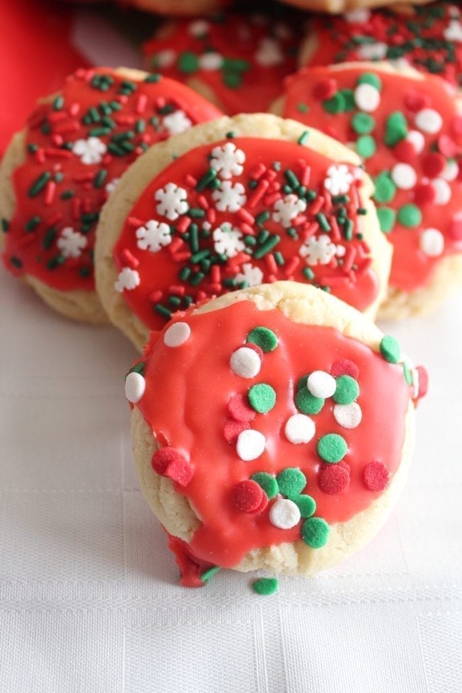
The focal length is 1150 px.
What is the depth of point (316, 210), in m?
0.274
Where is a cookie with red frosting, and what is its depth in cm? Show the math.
Location: (270, 431)
Edges: (181, 580), (356, 313)
Size in pixels = √((356 - 181)² + (580 - 313)²) = 319 px
True size ≈ 6.9 cm
Depth = focal length · true size / size in pixels = 1150 · 6.9 / 319 = 24.9 cm
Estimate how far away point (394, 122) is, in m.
0.298
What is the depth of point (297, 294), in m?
0.258
